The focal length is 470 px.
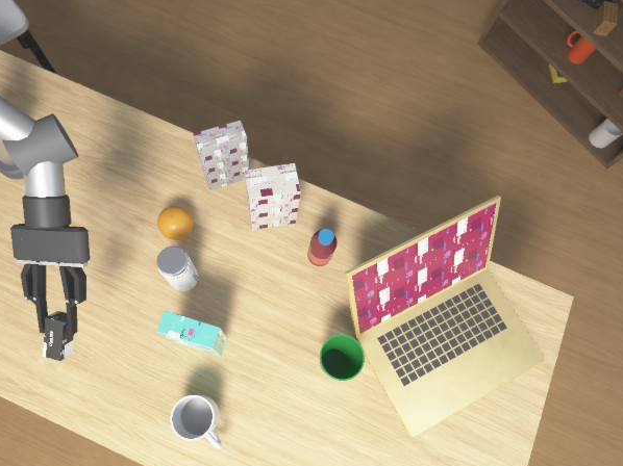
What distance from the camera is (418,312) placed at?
101.9 centimetres

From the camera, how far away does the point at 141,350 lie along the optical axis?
0.953 meters

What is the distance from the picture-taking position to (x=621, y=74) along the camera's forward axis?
1.878m

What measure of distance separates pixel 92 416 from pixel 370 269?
61.5cm

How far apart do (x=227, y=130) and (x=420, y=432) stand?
0.709 meters

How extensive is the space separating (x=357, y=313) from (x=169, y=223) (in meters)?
0.429

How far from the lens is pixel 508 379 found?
989mm

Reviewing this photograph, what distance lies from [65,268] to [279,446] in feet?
1.731

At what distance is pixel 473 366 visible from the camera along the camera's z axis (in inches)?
39.01

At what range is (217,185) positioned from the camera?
1075mm

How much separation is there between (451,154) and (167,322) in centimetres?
144.0

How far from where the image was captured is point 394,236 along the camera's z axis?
108.6 cm

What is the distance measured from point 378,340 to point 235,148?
0.493m

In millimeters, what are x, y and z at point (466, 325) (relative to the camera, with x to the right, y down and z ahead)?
(331, 199, 1019)

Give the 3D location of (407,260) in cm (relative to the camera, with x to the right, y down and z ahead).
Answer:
(18.3, 5.3, 90.5)

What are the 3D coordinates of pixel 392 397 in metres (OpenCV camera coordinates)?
(0.165, 0.337, 0.955)

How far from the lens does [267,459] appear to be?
2.970ft

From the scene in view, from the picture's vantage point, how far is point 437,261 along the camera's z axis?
0.954 metres
